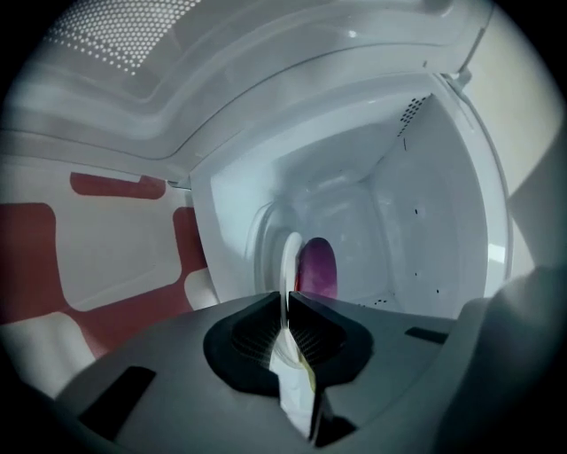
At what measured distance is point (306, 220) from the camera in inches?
12.58

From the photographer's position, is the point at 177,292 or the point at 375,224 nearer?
the point at 177,292

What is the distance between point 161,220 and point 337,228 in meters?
0.30

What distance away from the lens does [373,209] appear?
258 mm

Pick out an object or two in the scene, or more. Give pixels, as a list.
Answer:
- white plate (291, 254)

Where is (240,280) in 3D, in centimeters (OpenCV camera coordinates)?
(-3.6, 4.6, 10.4)

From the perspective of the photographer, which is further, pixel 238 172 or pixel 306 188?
pixel 306 188

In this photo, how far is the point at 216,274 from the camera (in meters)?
0.10

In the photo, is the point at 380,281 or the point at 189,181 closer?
the point at 189,181

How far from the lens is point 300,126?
0.236 feet

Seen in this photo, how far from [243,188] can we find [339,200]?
0.757 ft

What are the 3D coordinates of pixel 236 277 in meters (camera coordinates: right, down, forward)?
(-0.039, 0.043, 0.102)

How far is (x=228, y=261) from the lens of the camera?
0.10 meters

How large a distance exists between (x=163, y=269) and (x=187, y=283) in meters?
0.02

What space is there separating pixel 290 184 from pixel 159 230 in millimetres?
189

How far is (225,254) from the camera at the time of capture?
0.10 m

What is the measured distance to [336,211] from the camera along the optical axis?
11.55 inches

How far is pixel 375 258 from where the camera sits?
25.7 cm
